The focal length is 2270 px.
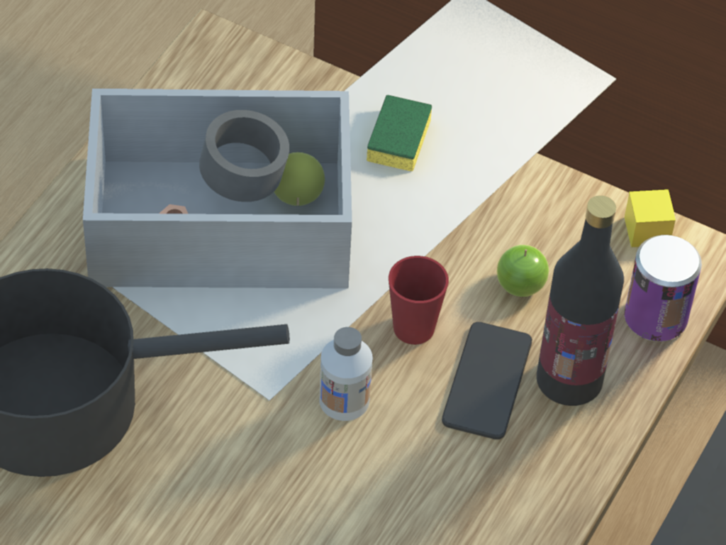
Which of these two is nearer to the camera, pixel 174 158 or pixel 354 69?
pixel 174 158

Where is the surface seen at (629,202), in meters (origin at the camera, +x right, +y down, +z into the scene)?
(0.315, -0.083, 2.678)

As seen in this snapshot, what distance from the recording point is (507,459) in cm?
249.1

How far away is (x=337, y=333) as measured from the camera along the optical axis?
2445 millimetres

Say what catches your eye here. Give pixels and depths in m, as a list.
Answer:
- cube (649, 216): 2.656 m
- cup (416, 297): 2.592 m

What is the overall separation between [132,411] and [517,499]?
434 mm

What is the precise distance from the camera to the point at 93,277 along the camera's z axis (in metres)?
2.603

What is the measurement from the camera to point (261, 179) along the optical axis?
259.3cm

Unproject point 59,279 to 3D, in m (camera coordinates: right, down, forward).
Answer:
(-0.335, 0.008, 2.495)

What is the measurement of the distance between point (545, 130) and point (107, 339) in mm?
624

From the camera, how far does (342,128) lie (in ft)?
8.605

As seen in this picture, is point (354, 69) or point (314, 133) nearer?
point (314, 133)

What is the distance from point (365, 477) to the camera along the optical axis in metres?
2.469

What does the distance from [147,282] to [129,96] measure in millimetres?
220

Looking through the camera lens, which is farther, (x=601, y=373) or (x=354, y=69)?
(x=354, y=69)

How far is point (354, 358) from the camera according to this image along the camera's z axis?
2446mm

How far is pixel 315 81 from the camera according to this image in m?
2.834

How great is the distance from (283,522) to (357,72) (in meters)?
1.095
